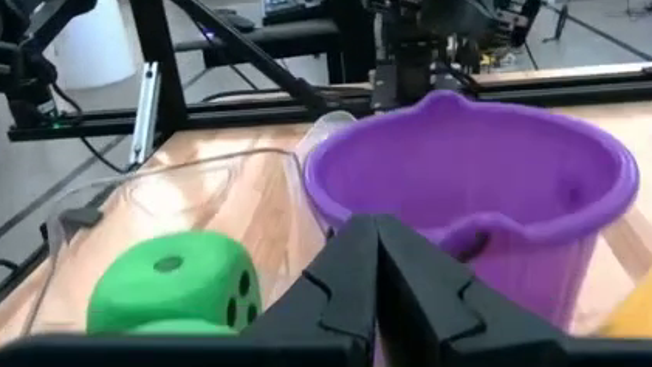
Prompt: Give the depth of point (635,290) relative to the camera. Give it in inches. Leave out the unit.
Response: 10.5

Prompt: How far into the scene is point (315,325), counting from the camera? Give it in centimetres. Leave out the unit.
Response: 6.2

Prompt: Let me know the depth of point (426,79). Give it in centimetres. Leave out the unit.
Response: 67.9

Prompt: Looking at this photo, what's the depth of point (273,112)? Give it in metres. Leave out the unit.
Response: 0.732

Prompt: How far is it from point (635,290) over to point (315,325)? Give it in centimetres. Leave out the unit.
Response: 26.5

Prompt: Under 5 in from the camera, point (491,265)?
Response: no

